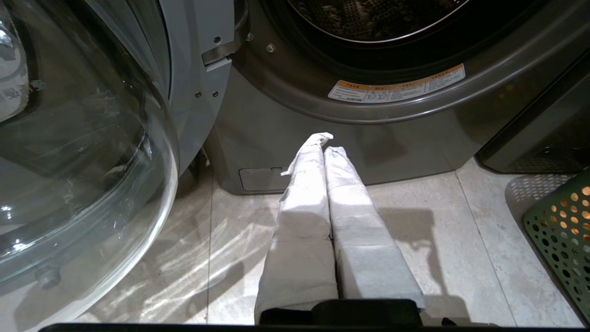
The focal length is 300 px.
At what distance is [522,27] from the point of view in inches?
17.85

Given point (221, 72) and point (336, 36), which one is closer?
point (221, 72)

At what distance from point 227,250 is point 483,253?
1.999ft

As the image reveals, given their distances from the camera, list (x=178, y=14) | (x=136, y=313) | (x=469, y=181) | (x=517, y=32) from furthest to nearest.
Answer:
(x=469, y=181) → (x=136, y=313) → (x=517, y=32) → (x=178, y=14)

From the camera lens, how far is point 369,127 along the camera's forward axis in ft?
1.813

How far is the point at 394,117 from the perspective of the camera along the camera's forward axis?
543 millimetres

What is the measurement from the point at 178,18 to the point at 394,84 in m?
0.374

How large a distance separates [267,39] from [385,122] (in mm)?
260

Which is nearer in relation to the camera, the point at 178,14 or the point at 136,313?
the point at 178,14

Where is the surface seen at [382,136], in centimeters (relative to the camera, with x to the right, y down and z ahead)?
(17.0, -6.1, 58.5)

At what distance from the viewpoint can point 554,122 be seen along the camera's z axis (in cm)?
63.6

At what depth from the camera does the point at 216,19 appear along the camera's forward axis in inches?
11.13

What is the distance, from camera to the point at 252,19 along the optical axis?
37.9cm

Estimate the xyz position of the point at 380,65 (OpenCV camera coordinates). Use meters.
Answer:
(0.141, -0.169, 0.497)

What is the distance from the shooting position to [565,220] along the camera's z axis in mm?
624

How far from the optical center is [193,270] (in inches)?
26.28

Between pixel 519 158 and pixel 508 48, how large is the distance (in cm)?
39.0

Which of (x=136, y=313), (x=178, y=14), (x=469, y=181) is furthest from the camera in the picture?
(x=469, y=181)

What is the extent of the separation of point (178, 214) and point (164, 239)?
0.213 ft

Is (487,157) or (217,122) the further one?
(487,157)

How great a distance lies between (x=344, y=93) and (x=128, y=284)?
0.598m

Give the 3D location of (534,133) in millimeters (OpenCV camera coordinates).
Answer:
(540, -78, 673)

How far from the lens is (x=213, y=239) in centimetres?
70.5
